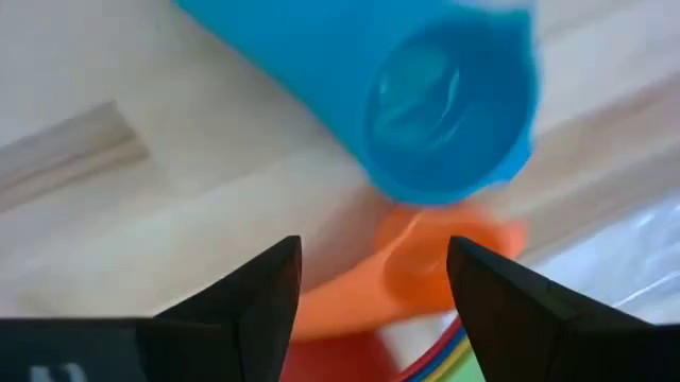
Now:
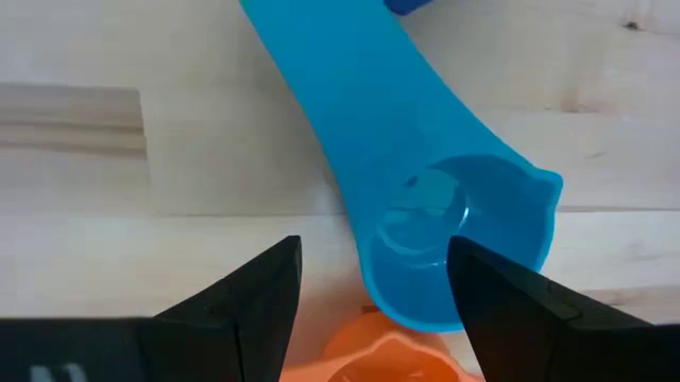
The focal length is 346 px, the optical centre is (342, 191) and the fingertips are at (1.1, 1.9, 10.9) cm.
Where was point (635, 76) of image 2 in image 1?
out of view
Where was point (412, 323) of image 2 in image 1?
[432, 201]
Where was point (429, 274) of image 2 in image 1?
[439, 152]
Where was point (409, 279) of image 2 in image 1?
[420, 165]
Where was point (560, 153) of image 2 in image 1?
out of view
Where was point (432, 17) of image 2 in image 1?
out of view
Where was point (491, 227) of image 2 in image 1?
[481, 100]
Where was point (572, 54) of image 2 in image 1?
out of view
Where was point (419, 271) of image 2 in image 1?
[428, 153]
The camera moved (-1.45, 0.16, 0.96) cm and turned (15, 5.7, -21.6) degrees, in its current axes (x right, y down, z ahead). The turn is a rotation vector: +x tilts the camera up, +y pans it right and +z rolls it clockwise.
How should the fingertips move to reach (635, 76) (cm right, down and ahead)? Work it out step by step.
In image 1: out of view, so can't triangulate
Depth ≈ 14.6 cm
Right of the camera ≈ 12.6 cm
Down from the camera ≈ -4.9 cm
Offset = (right, down, depth) - fingertips = (12.6, -4.9, 14.6) - (1.1, 1.9, 10.9) = (11.5, -6.8, 3.7) cm
Between the fingers? no
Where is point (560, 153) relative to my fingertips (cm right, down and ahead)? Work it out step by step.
In image 1: out of view, so can't triangulate
Depth ≈ 14.9 cm
Right of the camera = (x - centre x) · depth / focal length = (560 - 342) · 14.9 / 346 = 9.4 cm
Down from the camera = (y - centre y) · depth / focal length = (153 - 191) · 14.9 / 346 = -1.6 cm
Offset = (right, down, depth) - fingertips = (9.4, -1.6, 14.9) - (1.1, 1.9, 10.9) = (8.3, -3.5, 4.0) cm
Between the fingers? no
